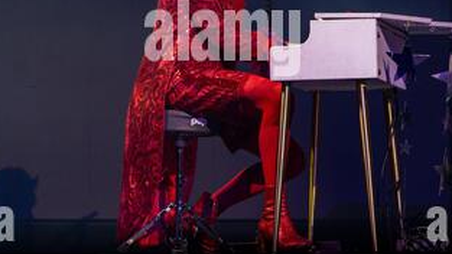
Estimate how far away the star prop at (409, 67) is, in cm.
1234.0
